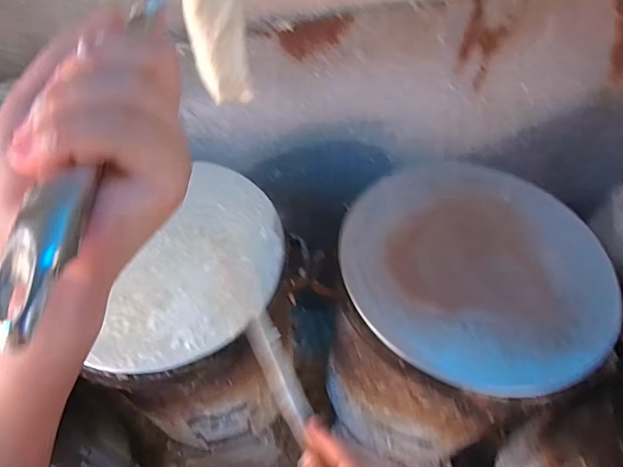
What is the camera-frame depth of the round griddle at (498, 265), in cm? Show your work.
Edge pixels: (340, 275), (617, 277)
Physical size across the view ≈ 40.4 cm
Size in the image = √((617 − 340)² + (277 − 275)²) = 277 px
Focal length ≈ 440 px
Distance from the camera = focal length × physical size / size in the image = 440 × 40.4 / 277 = 64.2 cm
